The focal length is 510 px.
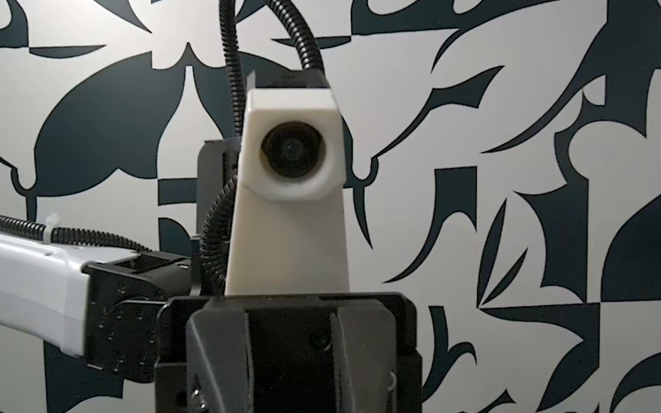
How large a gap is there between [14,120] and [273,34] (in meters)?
0.36

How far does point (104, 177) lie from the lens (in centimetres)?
65.9

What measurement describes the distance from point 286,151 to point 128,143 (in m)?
0.55

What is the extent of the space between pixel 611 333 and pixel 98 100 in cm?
75.0

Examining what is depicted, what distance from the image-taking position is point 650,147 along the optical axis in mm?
699

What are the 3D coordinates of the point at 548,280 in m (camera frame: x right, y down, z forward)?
(0.290, 0.094, 0.701)

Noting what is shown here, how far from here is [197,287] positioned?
27.2cm

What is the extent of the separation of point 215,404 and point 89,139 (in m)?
0.60

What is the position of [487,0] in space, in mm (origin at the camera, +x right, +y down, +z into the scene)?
(201, -251, 679)

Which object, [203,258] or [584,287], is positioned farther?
[584,287]

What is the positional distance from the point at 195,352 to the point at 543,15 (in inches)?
26.42

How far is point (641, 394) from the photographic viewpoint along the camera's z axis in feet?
2.34

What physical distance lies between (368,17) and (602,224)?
0.41 meters

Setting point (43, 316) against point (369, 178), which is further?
point (369, 178)

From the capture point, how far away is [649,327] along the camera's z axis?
71.1 centimetres

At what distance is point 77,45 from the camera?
0.65m

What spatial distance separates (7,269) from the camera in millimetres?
319

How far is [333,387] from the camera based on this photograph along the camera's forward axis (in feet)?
0.61

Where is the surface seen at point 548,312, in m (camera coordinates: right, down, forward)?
(0.291, 0.136, 0.703)

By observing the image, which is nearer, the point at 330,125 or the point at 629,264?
the point at 330,125

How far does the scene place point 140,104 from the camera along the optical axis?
65.7cm

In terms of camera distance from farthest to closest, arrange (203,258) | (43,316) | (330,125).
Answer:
1. (43,316)
2. (203,258)
3. (330,125)

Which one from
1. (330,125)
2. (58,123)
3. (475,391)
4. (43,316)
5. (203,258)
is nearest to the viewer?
(330,125)
